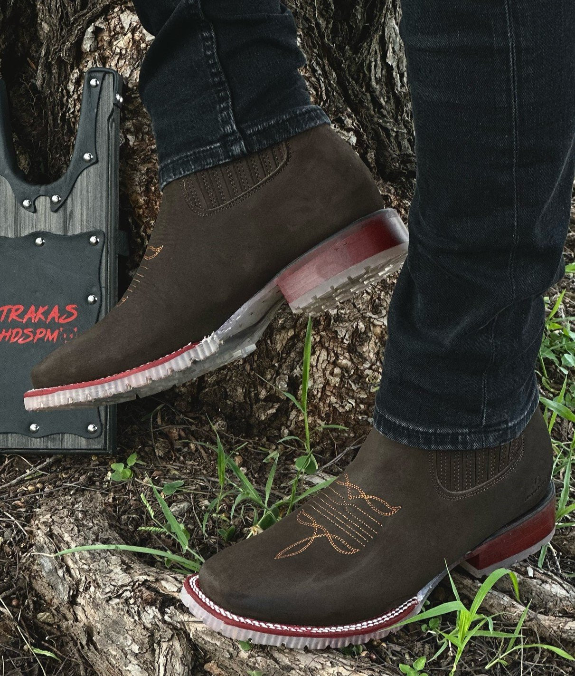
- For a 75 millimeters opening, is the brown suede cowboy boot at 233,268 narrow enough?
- No.
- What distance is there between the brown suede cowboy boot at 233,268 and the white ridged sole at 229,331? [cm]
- Roughly 4.5 centimeters.
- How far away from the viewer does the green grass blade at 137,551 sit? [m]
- Roughly 0.699 meters.
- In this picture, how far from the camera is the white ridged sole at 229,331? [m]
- Roughly 0.691 meters.
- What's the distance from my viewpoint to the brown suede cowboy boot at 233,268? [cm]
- Roughly 68.7 centimeters.
